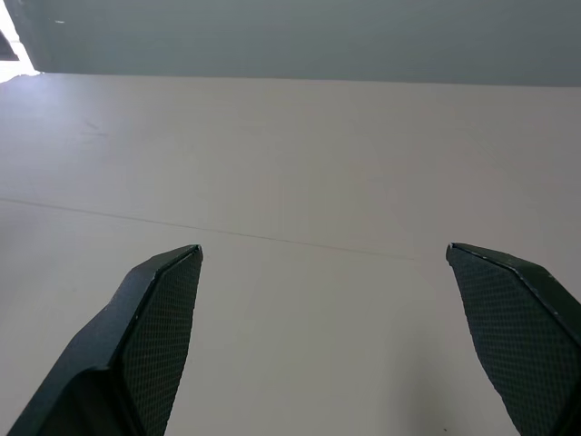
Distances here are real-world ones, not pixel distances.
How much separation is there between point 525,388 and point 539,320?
15 millimetres

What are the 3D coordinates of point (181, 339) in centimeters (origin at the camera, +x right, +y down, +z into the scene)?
(-2.4, 2.8, 8.3)

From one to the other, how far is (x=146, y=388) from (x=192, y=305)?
28 millimetres

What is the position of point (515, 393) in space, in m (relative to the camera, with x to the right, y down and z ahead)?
(0.047, 0.036, 0.073)

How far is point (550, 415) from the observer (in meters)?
0.06

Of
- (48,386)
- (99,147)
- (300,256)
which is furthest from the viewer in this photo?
(99,147)

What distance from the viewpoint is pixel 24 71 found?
92.2cm

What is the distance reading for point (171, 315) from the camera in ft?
0.25

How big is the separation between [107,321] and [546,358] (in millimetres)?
80

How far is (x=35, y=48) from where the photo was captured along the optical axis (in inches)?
35.65

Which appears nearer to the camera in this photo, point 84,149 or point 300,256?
point 300,256

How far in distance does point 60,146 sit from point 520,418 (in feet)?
1.95

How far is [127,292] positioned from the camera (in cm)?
7.0

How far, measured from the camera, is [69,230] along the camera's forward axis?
34.4cm

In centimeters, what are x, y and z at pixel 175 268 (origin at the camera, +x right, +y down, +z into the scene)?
(-2.5, 1.1, 8.2)

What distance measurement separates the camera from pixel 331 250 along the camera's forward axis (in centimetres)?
28.9

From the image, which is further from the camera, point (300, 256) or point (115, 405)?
point (300, 256)

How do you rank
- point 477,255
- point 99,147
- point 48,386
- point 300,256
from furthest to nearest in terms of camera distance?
point 99,147 → point 300,256 → point 477,255 → point 48,386

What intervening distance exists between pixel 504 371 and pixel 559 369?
16 mm

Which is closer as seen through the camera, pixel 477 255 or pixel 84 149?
pixel 477 255

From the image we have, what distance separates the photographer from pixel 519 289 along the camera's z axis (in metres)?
0.07

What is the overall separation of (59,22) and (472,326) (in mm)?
1118

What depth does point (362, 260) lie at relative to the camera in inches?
10.77
